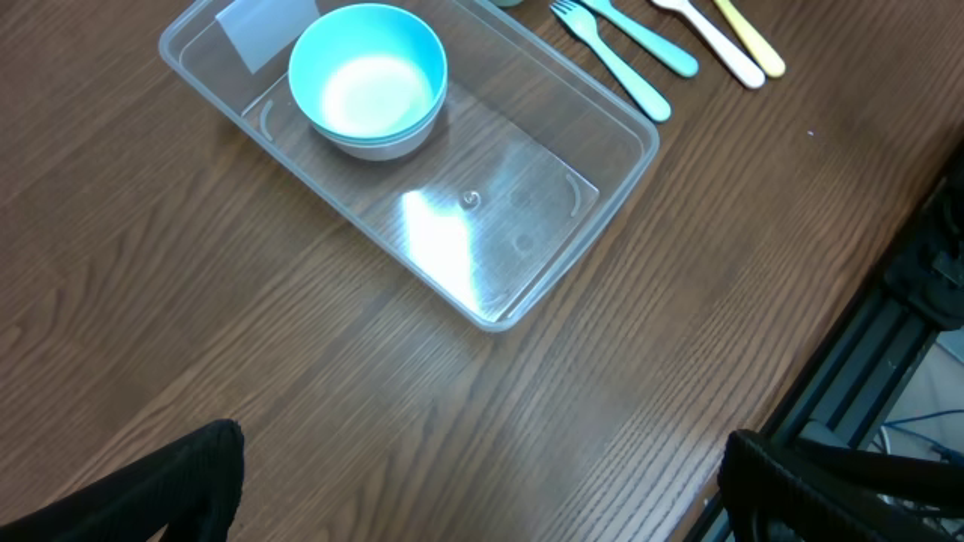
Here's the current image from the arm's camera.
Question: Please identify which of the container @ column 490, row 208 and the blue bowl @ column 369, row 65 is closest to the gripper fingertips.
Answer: The container is nearest.

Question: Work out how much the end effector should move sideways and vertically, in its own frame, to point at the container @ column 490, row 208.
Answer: The gripper should go 0.006 m to the right and 0.063 m down.

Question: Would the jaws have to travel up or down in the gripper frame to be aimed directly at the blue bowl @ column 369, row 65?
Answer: To aim directly at the blue bowl @ column 369, row 65, the end effector must shift, in its own frame, up.

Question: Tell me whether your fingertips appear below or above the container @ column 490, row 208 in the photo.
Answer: The fingertips appear below the container @ column 490, row 208 in the photo.

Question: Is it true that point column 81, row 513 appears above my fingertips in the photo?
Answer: No.

